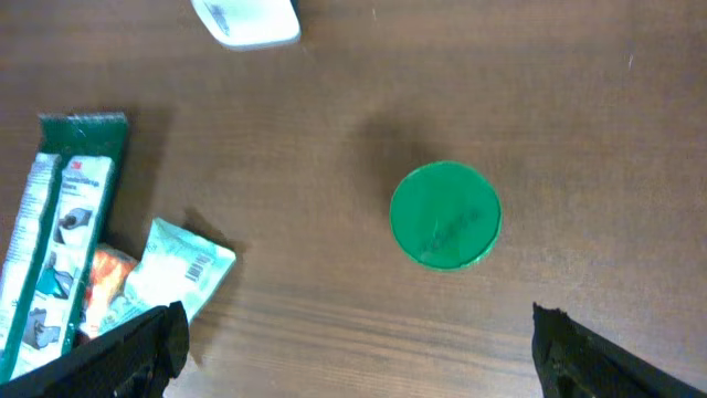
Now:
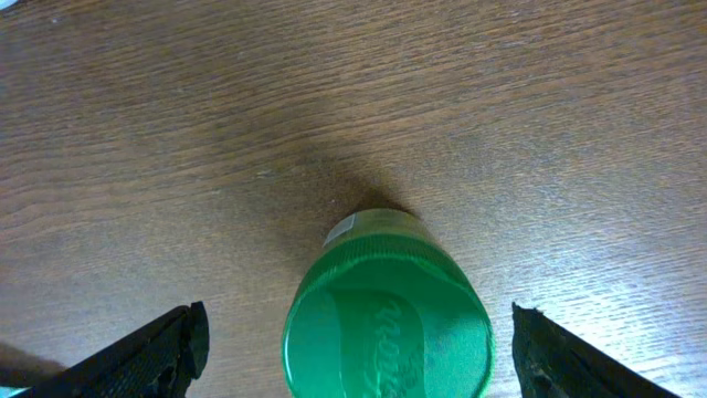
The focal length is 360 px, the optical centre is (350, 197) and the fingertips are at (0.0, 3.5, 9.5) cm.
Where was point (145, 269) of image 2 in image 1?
[295, 189]
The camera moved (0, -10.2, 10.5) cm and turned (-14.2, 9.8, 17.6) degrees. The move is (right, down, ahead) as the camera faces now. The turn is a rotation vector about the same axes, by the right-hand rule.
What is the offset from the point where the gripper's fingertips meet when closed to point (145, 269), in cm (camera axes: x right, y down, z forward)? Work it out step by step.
In image 1: (295, 189)
Lens distortion: small
With the camera's turn undone = (295, 189) rotated by (14.2, -9.8, -17.6) degrees = (213, 125)
Shift in y = 125 - 269 = -144 px
Pixels from centre = 125 - 197 = -72 px
Depth = (focal length × move down - pixels from centre × move ahead) / shift = (360 × (-10.2) - (-72) × 10.5) / (-144) = (-3672 - (-756)) / (-144) = -2916 / (-144) = 20.2 cm
Right of the camera = (x - centre x) × depth / focal length = (145 - 350) × 20.2 / 360 = -11.5 cm
Down from the camera = (y - centre y) × depth / focal length = (269 - 197) × 20.2 / 360 = 4.0 cm
From the fingertips = (right, down, depth) - fingertips = (-11.5, 4.0, 20.2) - (0.0, 3.5, 9.5) = (-11.5, 0.5, 10.7) cm
If I closed now, would that point be between the fingertips? no
